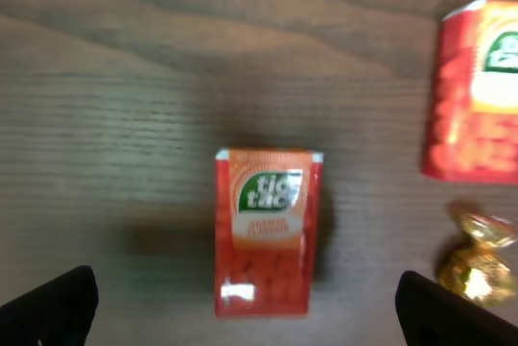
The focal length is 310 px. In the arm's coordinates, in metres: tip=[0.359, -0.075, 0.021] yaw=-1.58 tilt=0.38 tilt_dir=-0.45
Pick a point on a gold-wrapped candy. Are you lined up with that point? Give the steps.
Gold-wrapped candy: at (482, 259)
Going straight down, the gripper lands at: (236, 271)
Gap right in the picture ≈ 0.100 m
Gap up in the picture ≈ -0.002 m
Picture right, in the arm's axes = (cos(yaw), sin(yaw)) = (cos(-1.58), sin(-1.58)) = (-0.009, -1.000)
Picture up, in the arm's axes = (-sin(yaw), cos(yaw)) = (1.000, -0.009)
Move = gap right * picture right + gap up * picture up = 0.100 * (-0.009, -1.000) + (-0.002) * (1.000, -0.009) = (-0.003, -0.100) m
New position = tip + move = (0.359, -0.075) + (-0.003, -0.100) = (0.356, -0.175) m
Length of the move = sqrt((-0.003)^2 + (-0.100)^2) = 0.100 m
Lined up (within 0.02 m)? 0.100 >= 0.02, so no
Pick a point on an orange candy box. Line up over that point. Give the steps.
Orange candy box: at (266, 231)
Going straight down, the gripper lands at: (236, 271)
Gap right in the picture ≈ 0.010 m
Gap up in the picture ≈ 0.015 m
Picture right, in the arm's axes = (cos(yaw), sin(yaw)) = (cos(-1.58), sin(-1.58)) = (-0.009, -1.000)
Picture up, in the arm's axes = (-sin(yaw), cos(yaw)) = (1.000, -0.009)
Move = gap right * picture right + gap up * picture up = 0.010 * (-0.009, -1.000) + 0.015 * (1.000, -0.009) = (0.015, -0.010) m
New position = tip + move = (0.359, -0.075) + (0.015, -0.010) = (0.374, -0.085) m
Length of the move = sqrt(0.015^2 + (-0.010)^2) = 0.018 m
Lined up before the move (within 0.02 m)? 0.018 < 0.02, so yes
